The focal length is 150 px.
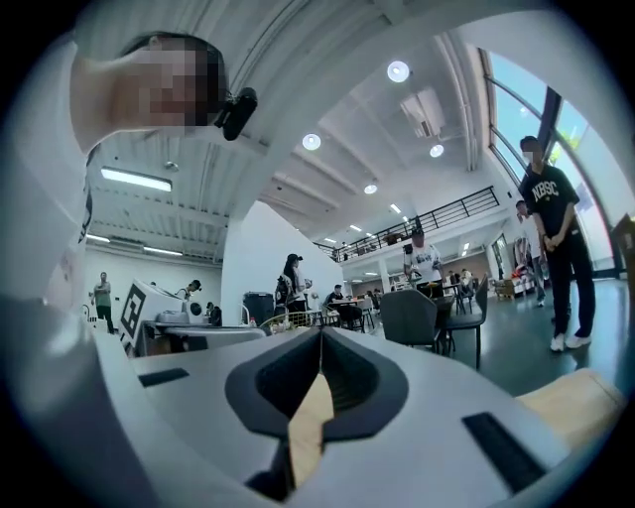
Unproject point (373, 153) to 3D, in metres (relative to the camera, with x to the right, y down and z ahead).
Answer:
(1.907, -3.778, 4.752)

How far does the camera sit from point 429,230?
483.0 cm

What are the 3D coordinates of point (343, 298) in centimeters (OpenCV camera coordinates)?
(66.1, 129.6, 440.3)

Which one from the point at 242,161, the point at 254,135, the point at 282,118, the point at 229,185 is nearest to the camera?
the point at 282,118

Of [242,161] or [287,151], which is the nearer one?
[287,151]

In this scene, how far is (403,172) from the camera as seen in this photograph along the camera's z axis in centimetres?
557.0

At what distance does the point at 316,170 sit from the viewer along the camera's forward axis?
5148 millimetres

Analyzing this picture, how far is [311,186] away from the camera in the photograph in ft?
19.229

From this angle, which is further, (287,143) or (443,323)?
(287,143)

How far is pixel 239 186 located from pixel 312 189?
14.393 feet

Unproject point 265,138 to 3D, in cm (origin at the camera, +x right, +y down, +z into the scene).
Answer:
(-66.9, -138.7, 144.7)

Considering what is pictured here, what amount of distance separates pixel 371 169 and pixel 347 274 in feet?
15.378

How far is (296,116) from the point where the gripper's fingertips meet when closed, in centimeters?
177.0

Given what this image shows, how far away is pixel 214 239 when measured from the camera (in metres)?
3.661

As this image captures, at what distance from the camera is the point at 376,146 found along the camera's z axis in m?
4.459

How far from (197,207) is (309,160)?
3892mm

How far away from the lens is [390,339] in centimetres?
103.0

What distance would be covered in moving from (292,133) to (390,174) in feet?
19.734

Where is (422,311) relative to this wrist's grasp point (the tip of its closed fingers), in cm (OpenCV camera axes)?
(69.8, 33.2, 78.0)

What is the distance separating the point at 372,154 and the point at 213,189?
5.290m

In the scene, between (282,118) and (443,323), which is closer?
(443,323)

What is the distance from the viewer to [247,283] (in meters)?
2.692

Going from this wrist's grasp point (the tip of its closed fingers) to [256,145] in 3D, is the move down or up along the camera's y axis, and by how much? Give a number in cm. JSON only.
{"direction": "up", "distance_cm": 136.9}

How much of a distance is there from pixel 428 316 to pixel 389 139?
575.6 centimetres

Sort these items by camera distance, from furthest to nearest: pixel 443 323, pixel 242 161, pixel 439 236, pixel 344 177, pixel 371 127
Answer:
pixel 344 177, pixel 439 236, pixel 371 127, pixel 242 161, pixel 443 323

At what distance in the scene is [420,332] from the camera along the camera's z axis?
88.1cm

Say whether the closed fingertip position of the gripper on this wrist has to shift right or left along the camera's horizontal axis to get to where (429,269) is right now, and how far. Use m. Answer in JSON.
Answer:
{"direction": "right", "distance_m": 1.446}
